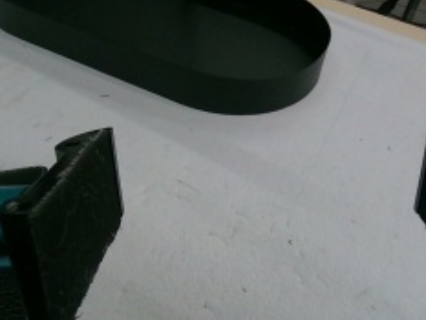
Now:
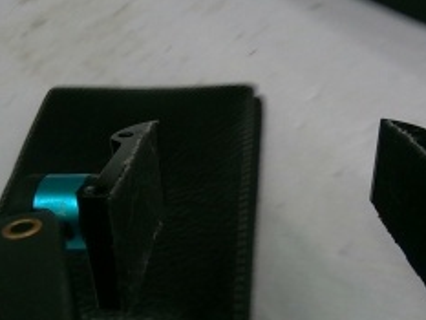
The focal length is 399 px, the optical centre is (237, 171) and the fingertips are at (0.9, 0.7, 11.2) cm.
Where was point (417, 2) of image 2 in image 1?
[179, 91]
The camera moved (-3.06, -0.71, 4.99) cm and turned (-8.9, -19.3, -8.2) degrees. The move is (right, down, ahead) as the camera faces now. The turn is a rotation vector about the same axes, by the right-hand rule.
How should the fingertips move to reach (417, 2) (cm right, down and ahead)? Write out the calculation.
Same point in image 1: (179, 91)
Lens distortion: small
Without the rotation = (179, 91) rotated by (8.9, 19.3, 8.2) degrees = (333, 24)
Parallax in x = 333 - 417 = -84 px
Pixels from centre = 333 - 237 = 96 px
Depth = (focal length × move right - pixels from centre × move ahead) / parallax = (399 × (-3.06) - 96 × 4.99) / (-84) = (-1220.94 - 479.04) / (-84) = -1699.98 / (-84) = 20.2 cm
Right of the camera = (x - centre x) × depth / focal length = (417 - 237) × 20.2 / 399 = 9.1 cm
Down from the camera = (y - centre y) × depth / focal length = (2 - 171) × 20.2 / 399 = -8.6 cm
Offset = (right, down, depth) - fingertips = (9.1, -8.6, 20.2) - (0.9, 0.7, 11.2) = (8.2, -9.3, 9.0) cm
Would the fingertips close on that exact spot? no
